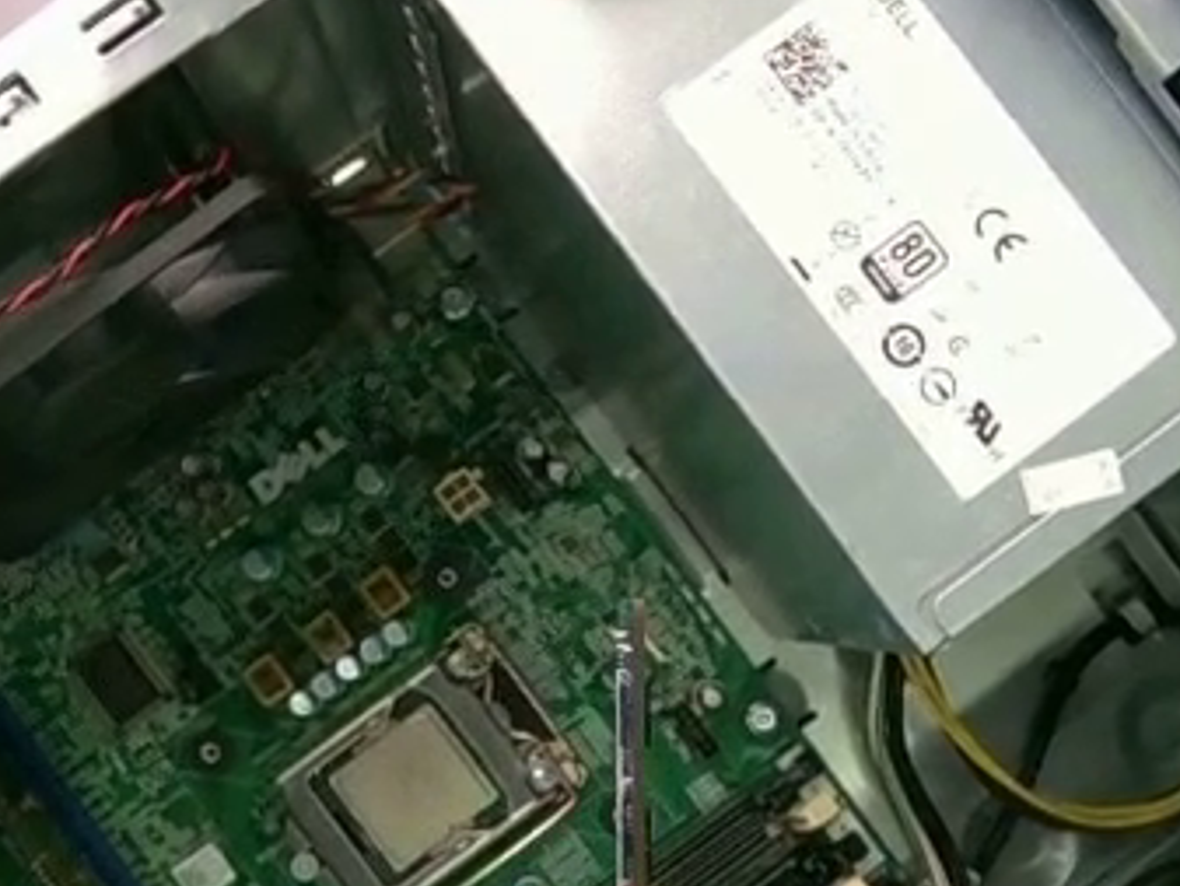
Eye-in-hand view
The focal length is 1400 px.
check: width of the processor socket < 27 mm?
no

Find the distance between the processor socket at <456, 768> and the green motherboard at <246, 761>. I need it in millimeters.
54

